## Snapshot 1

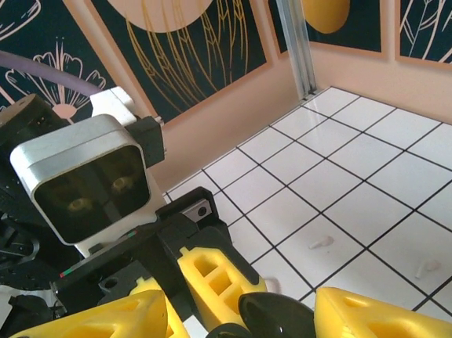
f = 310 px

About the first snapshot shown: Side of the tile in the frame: right.
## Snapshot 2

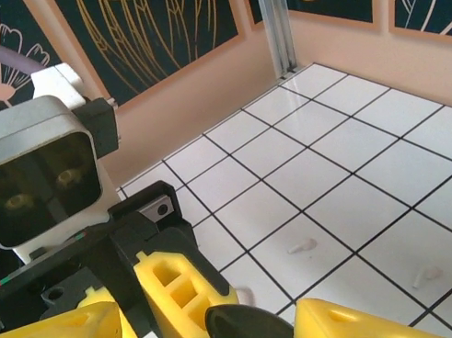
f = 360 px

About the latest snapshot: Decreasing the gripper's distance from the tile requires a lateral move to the right.
